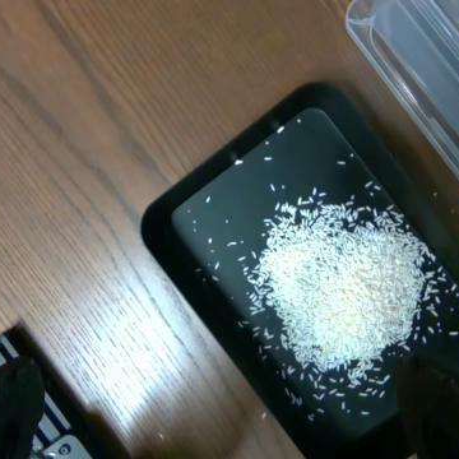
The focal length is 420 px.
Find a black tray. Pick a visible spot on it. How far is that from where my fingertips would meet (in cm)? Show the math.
Where the fingertips would meet: pixel (211, 376), depth ≈ 9.5 cm
Black tray: pixel (203, 222), depth ≈ 35.6 cm
Forward = object depth − fingertip depth = 35.6 − 9.5 = 26.1 cm
Right of the fingertips ≈ -1.0 cm
Down from the fingertips ≈ -4.0 cm
Distance = √(forward² + right² + down²) = √(26.1² + (-1.0)² + (-4.0)²) = 26.4 cm
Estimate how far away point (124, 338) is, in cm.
37.5
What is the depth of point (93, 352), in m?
0.379
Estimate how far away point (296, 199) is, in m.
0.346
